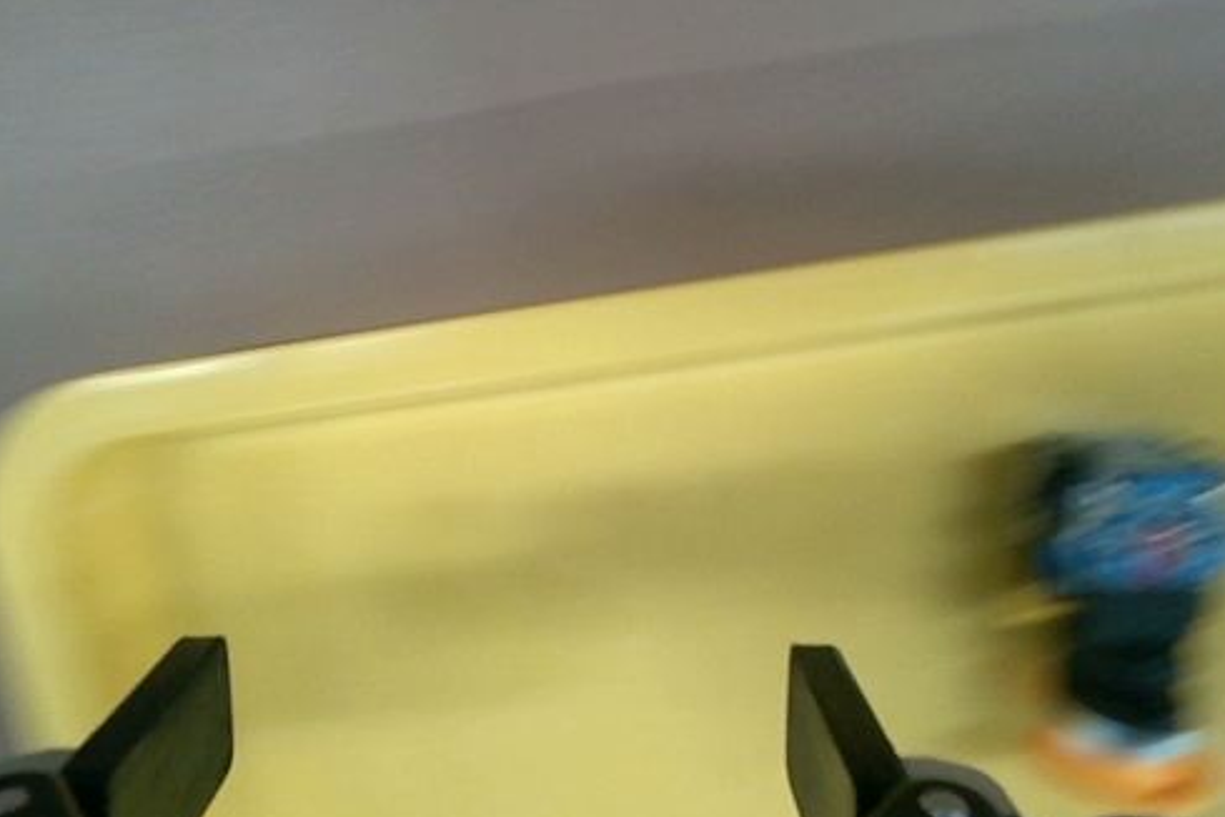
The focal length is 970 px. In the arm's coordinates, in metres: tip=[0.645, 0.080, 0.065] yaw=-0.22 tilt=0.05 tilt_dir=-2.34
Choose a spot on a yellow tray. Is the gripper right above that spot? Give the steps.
Yellow tray: at (512, 557)
Where the gripper would land: (541, 521)
Offset right in the image: about -0.007 m
Offset up in the image: about -0.009 m
Image right, in the arm's axes = (cos(yaw), sin(yaw)) = (cos(-0.22), sin(-0.22)) = (0.976, -0.218)
Image up, in the arm's axes = (-sin(yaw), cos(yaw)) = (0.218, 0.976)
Move = offset right * image right + offset up * image up = -0.007 * (0.976, -0.218) + (-0.009) * (0.218, 0.976) = (-0.009, -0.007) m
Goal = tip + move = (0.645, 0.080) + (-0.009, -0.007) = (0.636, 0.073) m
Distance to move = sqrt((-0.009)^2 + (-0.007)^2) = 0.011 m
Lined up (within 0.02 m)? 0.011 < 0.02, so yes
